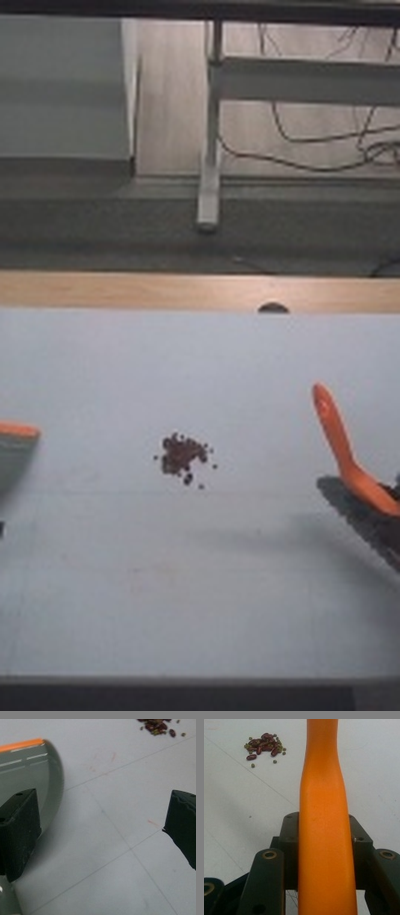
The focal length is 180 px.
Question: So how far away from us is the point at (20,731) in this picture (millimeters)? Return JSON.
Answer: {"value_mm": 233}

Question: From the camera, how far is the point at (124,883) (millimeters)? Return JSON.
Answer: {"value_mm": 164}

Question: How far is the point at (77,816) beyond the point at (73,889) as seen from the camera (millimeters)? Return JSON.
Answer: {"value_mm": 34}

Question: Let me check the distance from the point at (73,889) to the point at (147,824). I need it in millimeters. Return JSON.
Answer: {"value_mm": 102}

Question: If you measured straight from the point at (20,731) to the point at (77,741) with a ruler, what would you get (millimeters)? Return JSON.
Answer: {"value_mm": 76}

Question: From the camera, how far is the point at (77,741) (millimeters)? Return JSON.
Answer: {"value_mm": 240}

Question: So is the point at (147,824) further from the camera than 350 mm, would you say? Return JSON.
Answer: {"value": false}

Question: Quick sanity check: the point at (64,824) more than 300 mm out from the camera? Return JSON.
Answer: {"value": false}

